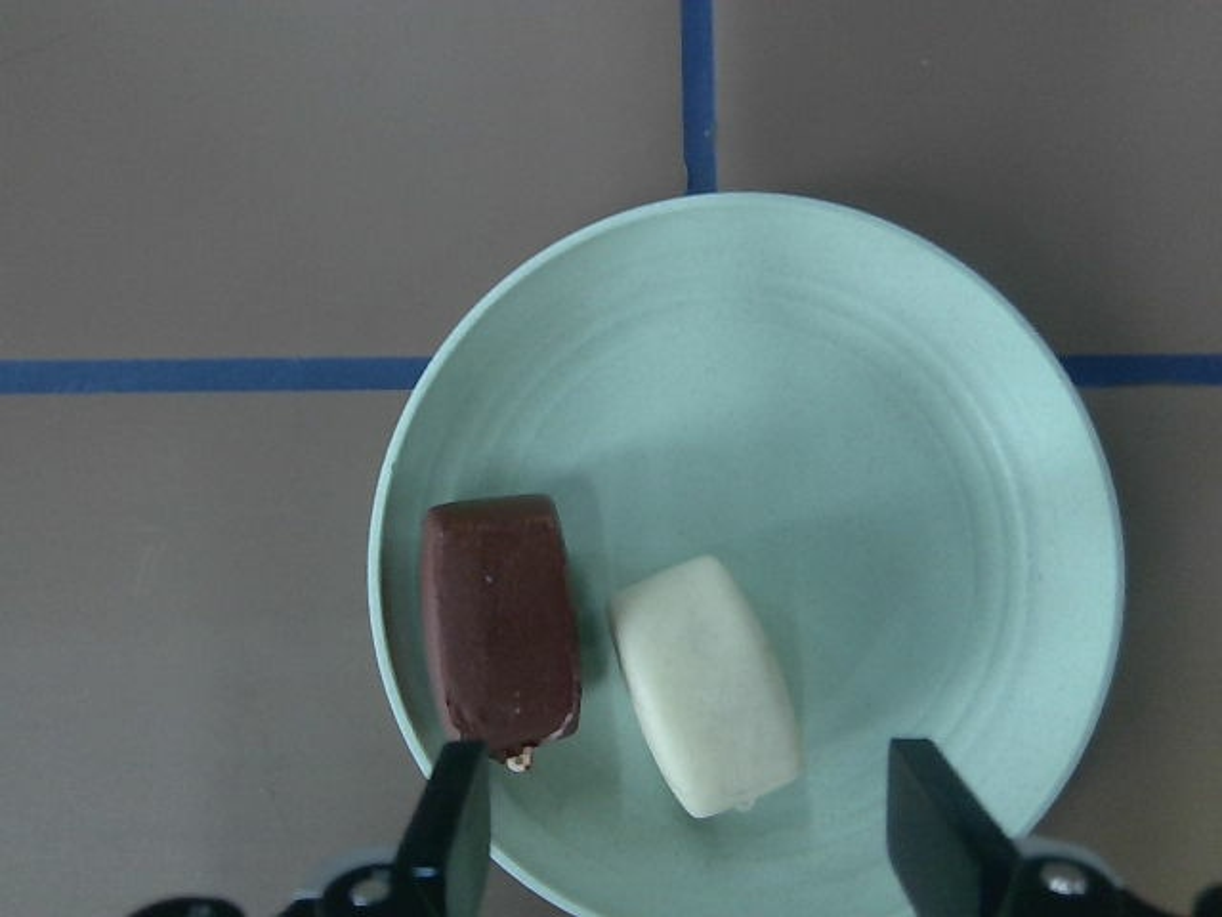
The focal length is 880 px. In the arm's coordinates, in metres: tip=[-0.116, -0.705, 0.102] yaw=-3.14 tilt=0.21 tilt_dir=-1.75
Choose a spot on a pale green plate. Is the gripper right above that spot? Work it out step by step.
Pale green plate: pixel (770, 383)
Going straight down, the gripper lands at: (656, 717)
Error right in the image ~ 0.036 m
Error up in the image ~ 0.090 m
Image right, in the arm's axes = (cos(yaw), sin(yaw)) = (cos(-3.14), sin(-3.14)) = (-1.000, -0.002)
Image up, in the arm's axes = (-sin(yaw), cos(yaw)) = (0.002, -1.000)
Move = error right * image right + error up * image up = 0.036 * (-1.000, -0.002) + 0.090 * (0.002, -1.000) = (-0.036, -0.090) m
Goal = tip + move = (-0.116, -0.705) + (-0.036, -0.090) = (-0.152, -0.795) m
Distance to move = sqrt((-0.036)**2 + (-0.090)**2) = 0.097 m
Lined up (within 0.02 m)? 0.097 >= 0.02, so no
